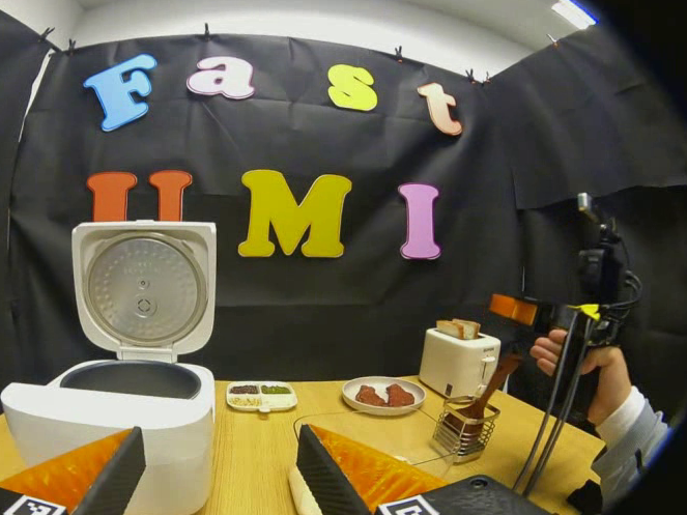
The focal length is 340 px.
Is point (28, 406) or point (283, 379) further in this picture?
point (283, 379)

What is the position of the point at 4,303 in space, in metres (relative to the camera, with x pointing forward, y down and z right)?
(0.551, 0.124, -0.928)

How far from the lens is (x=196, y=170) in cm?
85.1

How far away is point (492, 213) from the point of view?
1133 mm

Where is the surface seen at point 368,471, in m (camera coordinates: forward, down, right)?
(0.096, 0.085, 0.016)

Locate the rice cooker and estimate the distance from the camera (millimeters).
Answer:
[120,419], 191 millimeters

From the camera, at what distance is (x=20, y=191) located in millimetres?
608

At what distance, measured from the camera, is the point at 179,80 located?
84.4 centimetres

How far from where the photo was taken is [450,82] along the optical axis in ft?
3.857

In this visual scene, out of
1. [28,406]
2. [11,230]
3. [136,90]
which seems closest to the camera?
[28,406]

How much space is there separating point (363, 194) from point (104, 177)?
0.779 m

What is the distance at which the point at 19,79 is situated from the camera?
51.6 cm

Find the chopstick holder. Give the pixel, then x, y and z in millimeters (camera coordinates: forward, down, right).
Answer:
[462, 430], at (432, 287, 212)

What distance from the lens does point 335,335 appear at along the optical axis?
38.46 inches

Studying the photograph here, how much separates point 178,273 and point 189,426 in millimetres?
289

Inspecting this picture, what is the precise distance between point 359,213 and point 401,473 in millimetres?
952

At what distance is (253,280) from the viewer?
2.970 feet

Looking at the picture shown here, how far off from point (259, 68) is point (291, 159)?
408 mm

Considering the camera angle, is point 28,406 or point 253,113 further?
point 253,113
